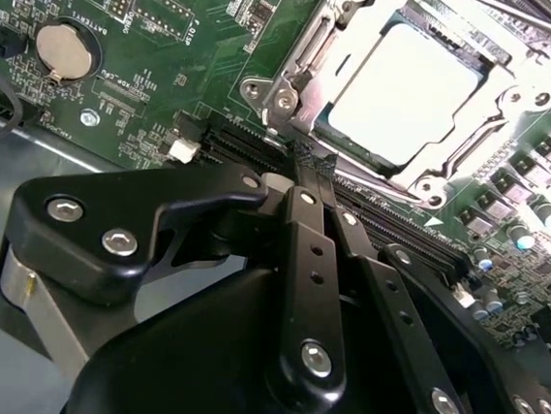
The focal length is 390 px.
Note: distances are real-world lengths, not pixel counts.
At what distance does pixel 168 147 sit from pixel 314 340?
120 millimetres

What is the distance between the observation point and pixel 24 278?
73mm

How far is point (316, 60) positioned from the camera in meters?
0.133

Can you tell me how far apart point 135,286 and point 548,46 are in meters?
0.151

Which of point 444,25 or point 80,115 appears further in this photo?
point 80,115

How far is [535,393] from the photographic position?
8.4cm

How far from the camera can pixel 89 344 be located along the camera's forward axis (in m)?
0.064

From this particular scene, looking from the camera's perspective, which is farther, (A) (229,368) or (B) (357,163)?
(B) (357,163)

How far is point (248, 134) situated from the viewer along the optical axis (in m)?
0.157

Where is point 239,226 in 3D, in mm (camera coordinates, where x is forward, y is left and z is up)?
(109, 10, -5)

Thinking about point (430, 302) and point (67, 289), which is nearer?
point (67, 289)

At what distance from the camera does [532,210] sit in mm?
171

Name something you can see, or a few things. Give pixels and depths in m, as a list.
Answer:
- green circuit board (151,36): 0.138 m
- pale silver-grey square cpu (404,93): 0.136 m
- thin silver metal cpu cover (354,25): 0.124 m

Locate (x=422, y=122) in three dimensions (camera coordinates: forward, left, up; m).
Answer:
(0.143, -0.055, 0.032)

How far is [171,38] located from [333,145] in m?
0.074

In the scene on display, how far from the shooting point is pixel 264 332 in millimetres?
73

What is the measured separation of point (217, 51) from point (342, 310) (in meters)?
0.102

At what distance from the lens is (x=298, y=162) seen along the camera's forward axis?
0.147 meters
